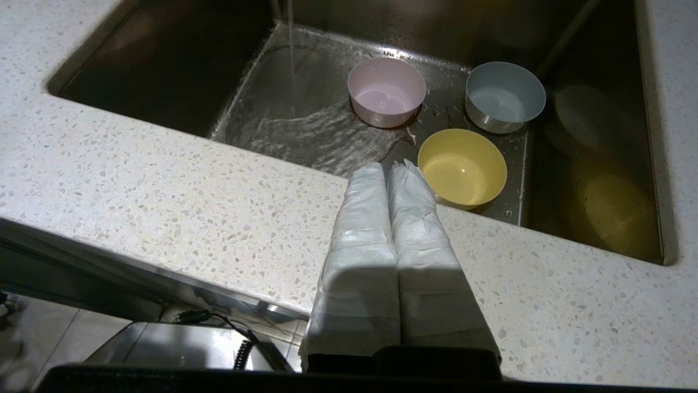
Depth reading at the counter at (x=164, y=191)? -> 234 mm
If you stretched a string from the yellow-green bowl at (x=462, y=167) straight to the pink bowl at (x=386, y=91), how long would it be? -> 163 mm
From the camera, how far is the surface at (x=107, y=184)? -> 235 mm
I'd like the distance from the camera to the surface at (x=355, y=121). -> 501 mm
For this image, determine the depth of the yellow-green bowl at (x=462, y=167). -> 447 mm
